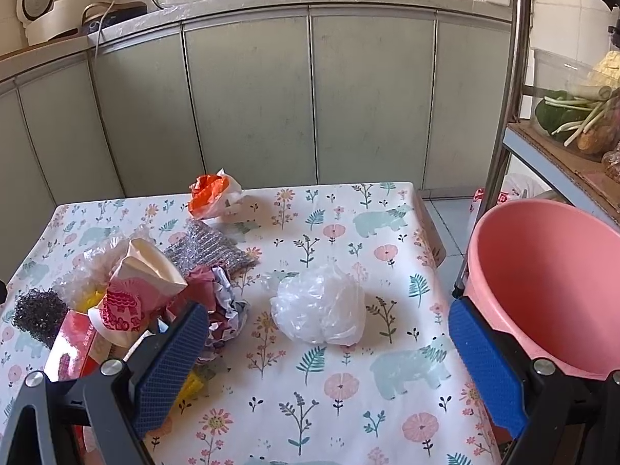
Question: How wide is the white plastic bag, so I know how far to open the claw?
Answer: 6.6cm

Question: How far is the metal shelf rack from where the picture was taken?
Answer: 34.8cm

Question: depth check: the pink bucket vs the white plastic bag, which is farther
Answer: the pink bucket

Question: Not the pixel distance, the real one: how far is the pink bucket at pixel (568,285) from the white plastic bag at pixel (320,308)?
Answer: 31.8cm

